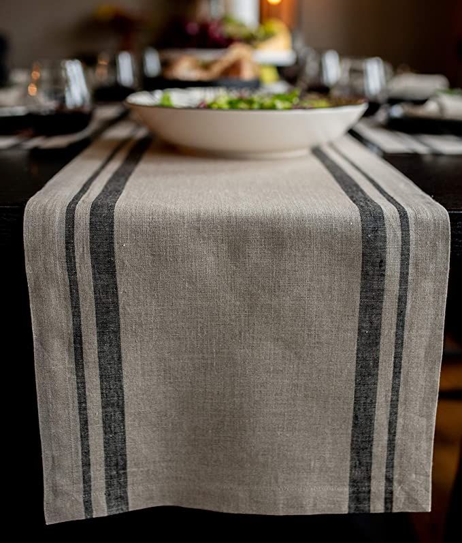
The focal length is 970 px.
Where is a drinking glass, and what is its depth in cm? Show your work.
Pixel: (58, 97)
Edge pixels: (54, 60), (62, 133)
Size in pixels = √((62 − 54)² + (133 − 60)²) = 73 px
Physical size ≈ 11.3 cm
Distance from the camera = focal length × physical size / size in pixels = 970 × 11.3 / 73 = 150.2 cm
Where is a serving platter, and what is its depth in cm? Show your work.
Pixel: (241, 125)
Edge pixels: (128, 106), (347, 131)
Size in pixels = √((347 − 128)² + (131 − 106)²) = 220 px
Physical size ≈ 29.3 cm
Distance from the camera = focal length × physical size / size in pixels = 970 × 29.3 / 220 = 129.2 cm
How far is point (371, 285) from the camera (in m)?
1.059
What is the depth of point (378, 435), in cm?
110.5
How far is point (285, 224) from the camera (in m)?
1.045
